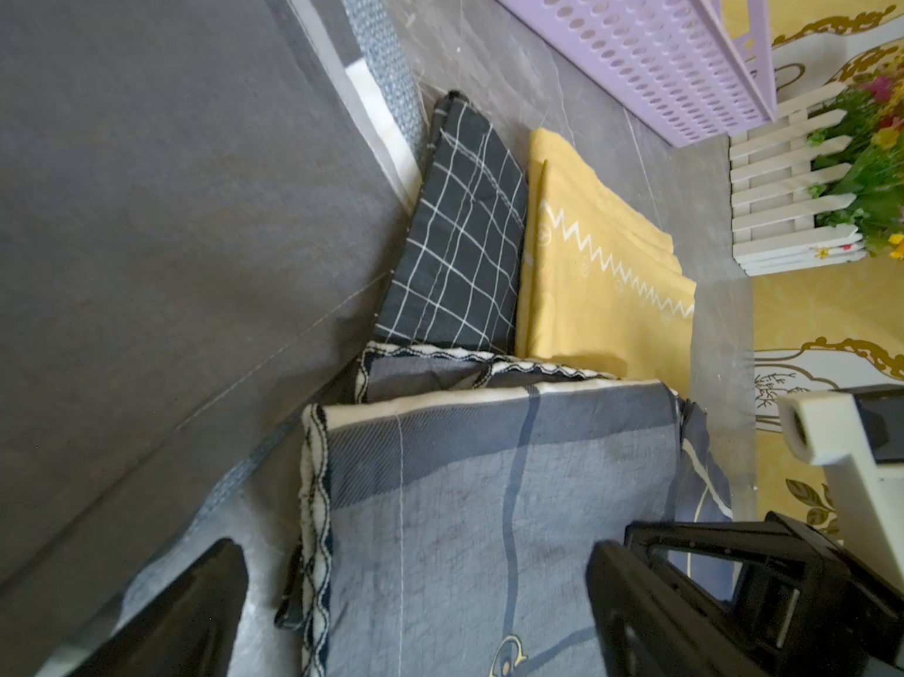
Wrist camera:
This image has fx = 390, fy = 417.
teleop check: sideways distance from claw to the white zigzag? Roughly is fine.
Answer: right: 0.15 m
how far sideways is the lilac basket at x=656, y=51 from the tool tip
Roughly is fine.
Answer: right: 0.17 m
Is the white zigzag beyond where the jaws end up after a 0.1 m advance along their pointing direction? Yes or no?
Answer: yes
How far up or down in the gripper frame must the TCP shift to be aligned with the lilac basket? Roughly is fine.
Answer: up: 0.13 m
